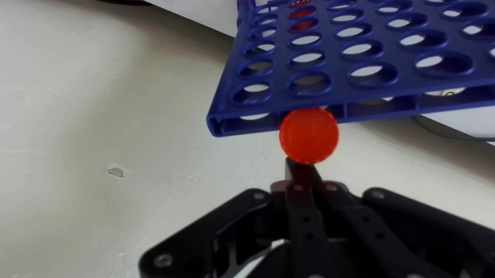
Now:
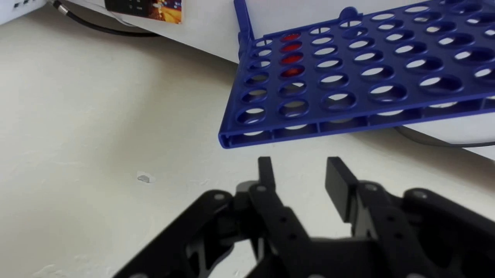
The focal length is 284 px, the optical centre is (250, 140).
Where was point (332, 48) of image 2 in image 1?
[355, 15]
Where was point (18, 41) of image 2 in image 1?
out of view
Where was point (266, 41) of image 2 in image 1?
[270, 8]
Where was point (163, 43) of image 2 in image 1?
[150, 13]
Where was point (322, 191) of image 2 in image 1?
hidden
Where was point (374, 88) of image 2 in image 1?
[421, 59]
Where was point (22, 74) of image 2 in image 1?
out of view
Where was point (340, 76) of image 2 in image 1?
[369, 46]
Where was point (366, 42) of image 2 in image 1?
[398, 6]
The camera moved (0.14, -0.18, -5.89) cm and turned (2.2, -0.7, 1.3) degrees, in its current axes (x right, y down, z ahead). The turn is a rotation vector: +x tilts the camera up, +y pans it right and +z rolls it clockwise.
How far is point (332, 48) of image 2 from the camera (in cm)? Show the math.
Match in image 1: (355, 15)
Lens distortion: small
Corrected for the turn = (355, 15) rotated by (-2.2, 0.7, -1.3) degrees = (355, 25)
Shift in x = 355 - 332 = 23 px
Pixels from centre = 355 - 250 = 105 px
Depth = (focal length × move right - pixels from centre × move ahead) / shift = (284 × 0.14 - 105 × (-5.89)) / 23 = (39.76 - (-618.45)) / 23 = 658.21 / 23 = 28.6 cm
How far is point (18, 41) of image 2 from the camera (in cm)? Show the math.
Match in image 1: out of view, so can't triangulate
Estimated depth ≈ 37.9 cm
